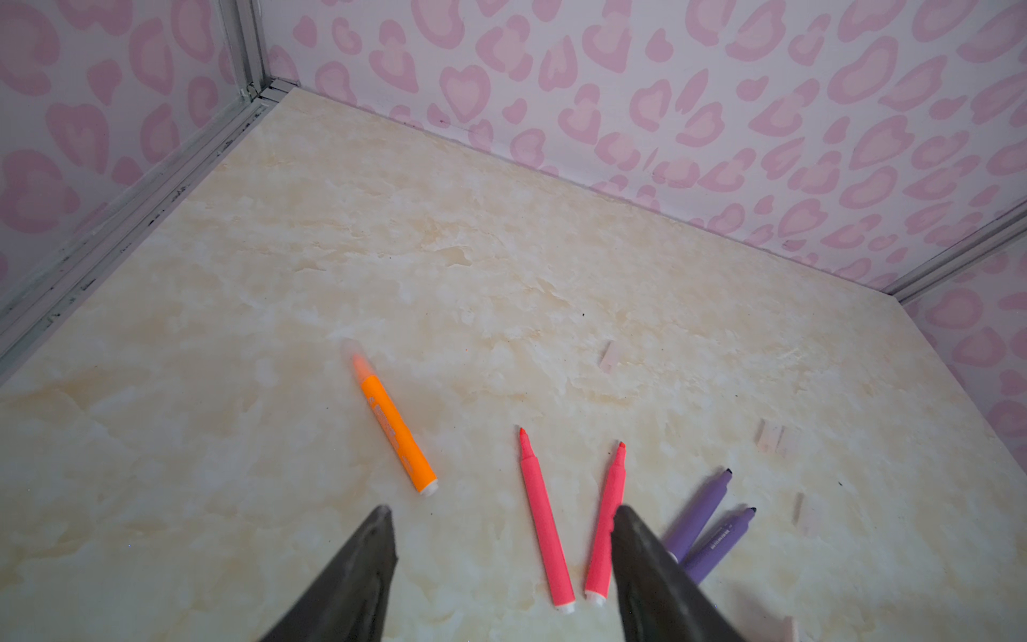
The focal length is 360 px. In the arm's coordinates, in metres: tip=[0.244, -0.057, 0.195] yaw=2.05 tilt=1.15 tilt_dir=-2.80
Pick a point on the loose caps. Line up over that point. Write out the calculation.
Loose caps: pixel (610, 356)
Where the gripper would land: (410, 585)
Gap right in the image ≈ 0.190 m
Gap up in the image ≈ 0.196 m
Image right, in the arm's axes = (cos(yaw), sin(yaw)) = (cos(2.05), sin(2.05)) = (-0.461, 0.887)
Image up, in the arm's axes = (-sin(yaw), cos(yaw)) = (-0.887, -0.461)
Move = gap right × image right + gap up × image up = 0.190 × (-0.461, 0.887) + 0.196 × (-0.887, -0.461) = (-0.261, 0.078) m
Target = tip + move = (0.244, -0.057) + (-0.261, 0.078) = (-0.017, 0.021) m
Length of the move = √((-0.261)² + 0.078²) = 0.272 m
Already lined up (within 0.02 m)? 0.272 ≥ 0.02, so no
